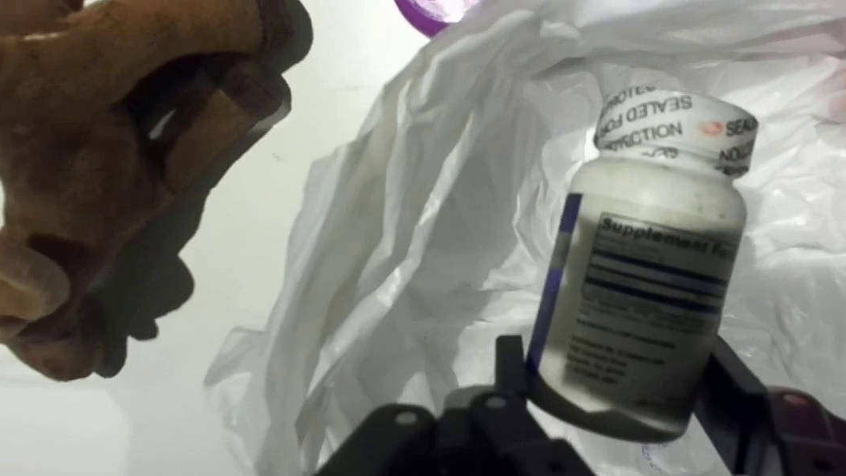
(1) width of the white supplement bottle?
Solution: I'd put it at 0.044m.
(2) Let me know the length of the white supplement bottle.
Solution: I make the white supplement bottle about 0.086m.
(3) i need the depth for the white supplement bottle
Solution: Depth: 0.143m.
